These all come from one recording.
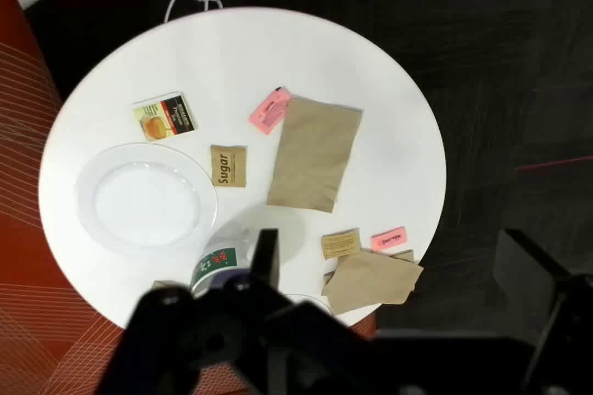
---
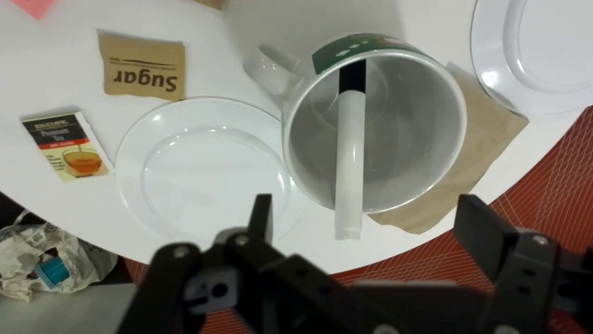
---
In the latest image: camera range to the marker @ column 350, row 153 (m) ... 0.217
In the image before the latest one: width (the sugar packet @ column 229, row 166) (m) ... 0.047
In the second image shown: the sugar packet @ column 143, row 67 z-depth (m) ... 0.258
